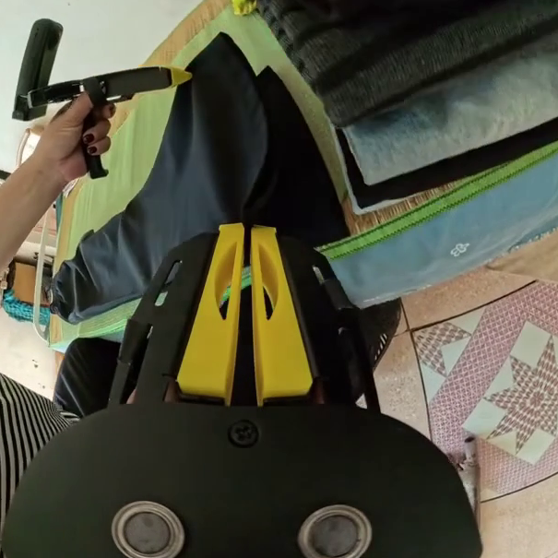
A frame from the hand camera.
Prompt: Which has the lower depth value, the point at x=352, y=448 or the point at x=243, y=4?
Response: That would be the point at x=352, y=448.

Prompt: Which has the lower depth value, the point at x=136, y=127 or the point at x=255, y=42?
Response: That would be the point at x=255, y=42.

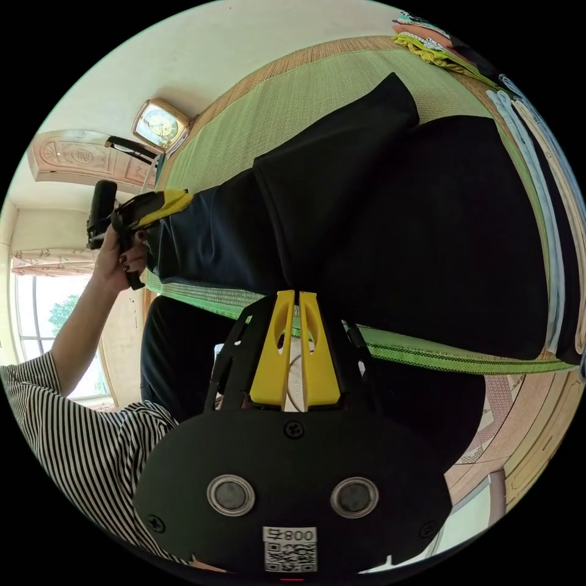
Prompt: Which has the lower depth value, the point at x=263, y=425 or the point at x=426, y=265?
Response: That would be the point at x=263, y=425.

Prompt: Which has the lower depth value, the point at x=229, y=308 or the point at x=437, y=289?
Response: That would be the point at x=437, y=289.

